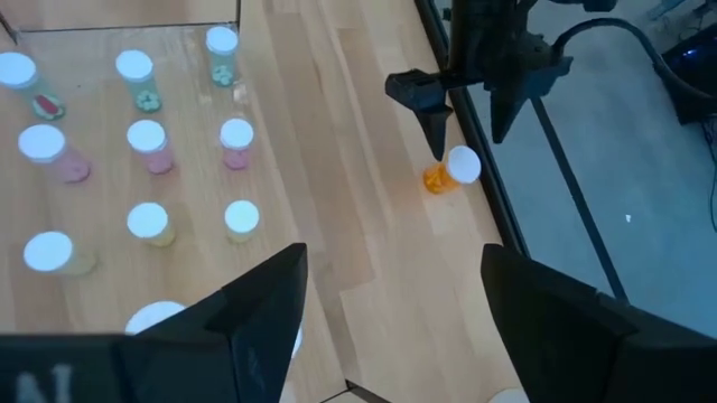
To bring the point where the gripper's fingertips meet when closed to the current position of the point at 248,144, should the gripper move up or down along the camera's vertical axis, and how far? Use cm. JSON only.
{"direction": "up", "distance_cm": 6.7}

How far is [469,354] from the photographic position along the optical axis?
0.436m

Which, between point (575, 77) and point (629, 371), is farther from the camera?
point (575, 77)

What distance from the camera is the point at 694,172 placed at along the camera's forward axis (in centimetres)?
210.6

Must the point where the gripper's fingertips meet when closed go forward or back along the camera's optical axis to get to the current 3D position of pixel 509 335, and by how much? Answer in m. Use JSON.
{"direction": "back", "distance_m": 0.018}

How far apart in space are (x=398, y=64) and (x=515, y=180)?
51.81 inches

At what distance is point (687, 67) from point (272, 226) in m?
2.911

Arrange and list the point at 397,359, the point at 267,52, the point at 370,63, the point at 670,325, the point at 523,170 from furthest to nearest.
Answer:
1. the point at 523,170
2. the point at 370,63
3. the point at 267,52
4. the point at 397,359
5. the point at 670,325

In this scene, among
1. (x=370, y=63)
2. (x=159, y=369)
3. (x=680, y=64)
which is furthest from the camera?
(x=680, y=64)

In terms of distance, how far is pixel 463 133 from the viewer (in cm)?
52.9

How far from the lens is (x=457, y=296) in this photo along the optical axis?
0.453 m

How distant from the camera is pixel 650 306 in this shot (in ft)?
5.608

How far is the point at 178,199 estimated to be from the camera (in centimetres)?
33.7

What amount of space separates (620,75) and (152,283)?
104.31 inches

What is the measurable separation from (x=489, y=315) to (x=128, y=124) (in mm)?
454

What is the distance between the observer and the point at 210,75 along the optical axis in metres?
0.382

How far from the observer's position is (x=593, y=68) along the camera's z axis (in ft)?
6.818

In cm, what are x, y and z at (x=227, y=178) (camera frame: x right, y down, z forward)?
(-12.7, -2.3, 35.7)

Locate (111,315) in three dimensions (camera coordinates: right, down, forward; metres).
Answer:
(-0.200, 0.092, 0.294)

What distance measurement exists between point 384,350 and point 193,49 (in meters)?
0.386

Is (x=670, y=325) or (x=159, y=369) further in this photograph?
(x=670, y=325)

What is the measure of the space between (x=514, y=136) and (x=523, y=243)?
1.403m

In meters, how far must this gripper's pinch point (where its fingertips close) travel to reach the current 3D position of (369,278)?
0.321

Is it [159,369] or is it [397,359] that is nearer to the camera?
[159,369]

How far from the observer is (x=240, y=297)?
71 mm

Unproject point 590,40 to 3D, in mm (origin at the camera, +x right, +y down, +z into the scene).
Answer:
(1388, -959, 2154)

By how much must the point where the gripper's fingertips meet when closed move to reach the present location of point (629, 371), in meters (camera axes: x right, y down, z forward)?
(0.032, 0.008, -0.052)
